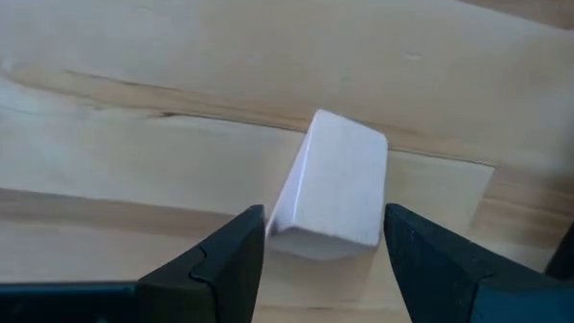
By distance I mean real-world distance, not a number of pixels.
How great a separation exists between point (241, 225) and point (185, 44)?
0.186ft

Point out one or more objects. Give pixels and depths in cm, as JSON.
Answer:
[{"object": "pale wooden block", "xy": [333, 182], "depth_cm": 9.9}]

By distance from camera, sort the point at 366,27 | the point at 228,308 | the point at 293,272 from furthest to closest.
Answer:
the point at 293,272
the point at 366,27
the point at 228,308

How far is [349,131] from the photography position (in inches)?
4.05

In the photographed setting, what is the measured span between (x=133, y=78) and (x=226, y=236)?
58mm

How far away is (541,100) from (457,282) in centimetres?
8.8

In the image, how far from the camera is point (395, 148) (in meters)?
0.113

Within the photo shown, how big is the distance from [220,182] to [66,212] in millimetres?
56

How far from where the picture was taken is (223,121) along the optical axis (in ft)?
0.345

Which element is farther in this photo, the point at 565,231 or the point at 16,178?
the point at 565,231

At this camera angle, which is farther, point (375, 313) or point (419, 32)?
point (375, 313)

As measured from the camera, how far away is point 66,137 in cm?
10.3

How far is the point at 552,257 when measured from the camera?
0.452 ft

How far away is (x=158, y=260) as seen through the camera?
124mm

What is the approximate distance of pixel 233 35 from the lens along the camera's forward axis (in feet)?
0.312

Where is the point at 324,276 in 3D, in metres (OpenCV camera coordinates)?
(0.016, 0.049, 0.133)

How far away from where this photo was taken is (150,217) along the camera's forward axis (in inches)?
4.58

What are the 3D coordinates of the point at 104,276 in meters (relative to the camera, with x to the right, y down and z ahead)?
(-0.072, 0.045, 0.125)
